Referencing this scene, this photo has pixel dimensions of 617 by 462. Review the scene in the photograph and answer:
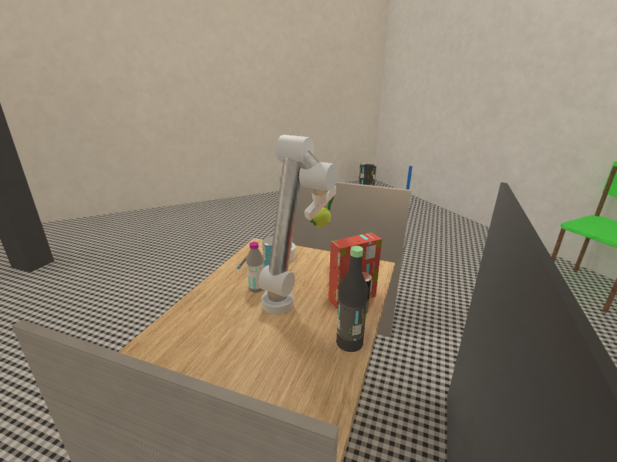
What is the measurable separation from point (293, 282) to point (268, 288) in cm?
8.5

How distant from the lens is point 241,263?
1356 millimetres

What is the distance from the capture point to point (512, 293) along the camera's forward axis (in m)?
0.819

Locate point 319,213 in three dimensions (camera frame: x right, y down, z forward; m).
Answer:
(0.041, -0.064, 1.263)

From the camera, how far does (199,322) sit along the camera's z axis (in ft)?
3.430

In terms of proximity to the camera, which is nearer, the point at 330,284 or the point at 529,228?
the point at 529,228

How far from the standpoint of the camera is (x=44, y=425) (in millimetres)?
1440

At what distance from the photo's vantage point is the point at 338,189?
170.6cm

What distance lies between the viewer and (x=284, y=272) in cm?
105.7

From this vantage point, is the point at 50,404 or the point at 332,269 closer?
the point at 50,404

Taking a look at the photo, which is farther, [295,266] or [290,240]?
[295,266]

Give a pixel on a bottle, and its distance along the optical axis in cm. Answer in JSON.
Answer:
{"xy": [352, 305], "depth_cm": 87.4}

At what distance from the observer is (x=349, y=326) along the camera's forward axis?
902 millimetres

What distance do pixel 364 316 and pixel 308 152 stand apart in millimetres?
491

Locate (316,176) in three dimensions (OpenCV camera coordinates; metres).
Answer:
(0.023, -0.155, 0.976)

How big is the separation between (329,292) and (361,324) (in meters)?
0.245

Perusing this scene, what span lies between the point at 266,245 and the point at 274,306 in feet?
0.905

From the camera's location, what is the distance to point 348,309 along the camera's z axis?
88.1cm
